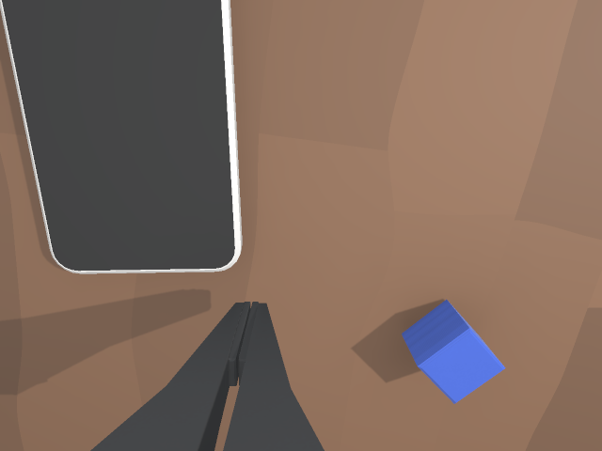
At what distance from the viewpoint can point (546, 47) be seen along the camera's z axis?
0.138 m

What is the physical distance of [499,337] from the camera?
6.80 inches

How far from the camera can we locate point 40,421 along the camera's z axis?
178mm

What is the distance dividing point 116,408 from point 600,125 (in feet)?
0.748

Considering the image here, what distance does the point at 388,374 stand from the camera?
6.95 inches

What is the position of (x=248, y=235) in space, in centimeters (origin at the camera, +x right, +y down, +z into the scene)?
(-2.0, 0.4, 15.5)

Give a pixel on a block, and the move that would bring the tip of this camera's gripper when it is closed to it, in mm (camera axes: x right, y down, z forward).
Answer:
(451,352), offset (72, 16, 7)

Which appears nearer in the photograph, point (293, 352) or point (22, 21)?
point (22, 21)

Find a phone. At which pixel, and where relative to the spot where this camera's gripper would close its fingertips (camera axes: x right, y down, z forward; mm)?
[131, 131], offset (-40, -62, -6)

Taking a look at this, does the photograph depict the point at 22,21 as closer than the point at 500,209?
Yes

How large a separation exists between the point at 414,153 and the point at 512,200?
0.044 meters

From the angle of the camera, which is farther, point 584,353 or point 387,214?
point 584,353

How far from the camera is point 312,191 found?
0.493 ft

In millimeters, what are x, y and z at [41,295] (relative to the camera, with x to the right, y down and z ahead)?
(-104, 28, 159)

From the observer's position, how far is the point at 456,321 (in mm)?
151

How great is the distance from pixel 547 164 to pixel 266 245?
0.111 m

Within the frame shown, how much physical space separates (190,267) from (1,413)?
0.116m

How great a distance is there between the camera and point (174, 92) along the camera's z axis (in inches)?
5.13

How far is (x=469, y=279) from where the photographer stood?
6.45 inches
